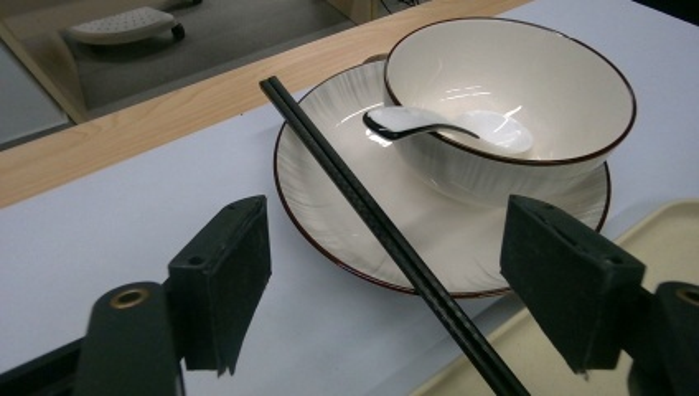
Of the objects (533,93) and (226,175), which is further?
(226,175)

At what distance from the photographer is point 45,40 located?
1218 mm

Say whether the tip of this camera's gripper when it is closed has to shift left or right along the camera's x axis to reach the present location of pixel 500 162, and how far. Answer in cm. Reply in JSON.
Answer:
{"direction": "right", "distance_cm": 4.9}

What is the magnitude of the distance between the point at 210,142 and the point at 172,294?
20.8 cm

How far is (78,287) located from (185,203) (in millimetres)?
70

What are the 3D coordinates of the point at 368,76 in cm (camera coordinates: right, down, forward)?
(1.3, -8.5, 25.0)

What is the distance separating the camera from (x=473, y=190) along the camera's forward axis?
0.16 metres

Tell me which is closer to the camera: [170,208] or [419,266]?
[419,266]

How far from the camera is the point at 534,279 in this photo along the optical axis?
89 mm

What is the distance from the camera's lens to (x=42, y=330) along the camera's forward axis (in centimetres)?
17.8

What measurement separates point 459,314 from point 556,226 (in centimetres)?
6.6

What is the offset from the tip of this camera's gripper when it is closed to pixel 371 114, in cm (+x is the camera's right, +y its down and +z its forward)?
(-0.2, -3.7, 1.3)

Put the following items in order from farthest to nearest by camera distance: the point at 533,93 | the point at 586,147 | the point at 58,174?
the point at 58,174 → the point at 533,93 → the point at 586,147

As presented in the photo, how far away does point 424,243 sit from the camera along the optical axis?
0.620 feet

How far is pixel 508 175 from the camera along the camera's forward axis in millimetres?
143

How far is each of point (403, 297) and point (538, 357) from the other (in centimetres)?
6.4

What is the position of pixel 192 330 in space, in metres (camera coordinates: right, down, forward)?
(-0.031, 0.026, 0.069)

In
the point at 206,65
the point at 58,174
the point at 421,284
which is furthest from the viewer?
the point at 206,65

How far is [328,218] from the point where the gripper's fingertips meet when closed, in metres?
0.09

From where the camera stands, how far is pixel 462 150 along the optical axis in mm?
141

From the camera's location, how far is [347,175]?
0.18m

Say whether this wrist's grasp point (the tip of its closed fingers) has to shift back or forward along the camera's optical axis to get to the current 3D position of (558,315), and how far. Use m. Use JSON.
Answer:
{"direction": "back", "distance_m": 0.032}

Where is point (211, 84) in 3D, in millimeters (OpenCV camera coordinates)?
(-129, -106, 333)

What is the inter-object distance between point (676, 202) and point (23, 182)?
16.86 inches

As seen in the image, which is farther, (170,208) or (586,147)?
(170,208)

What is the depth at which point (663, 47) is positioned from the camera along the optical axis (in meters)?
0.30

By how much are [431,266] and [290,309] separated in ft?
0.24
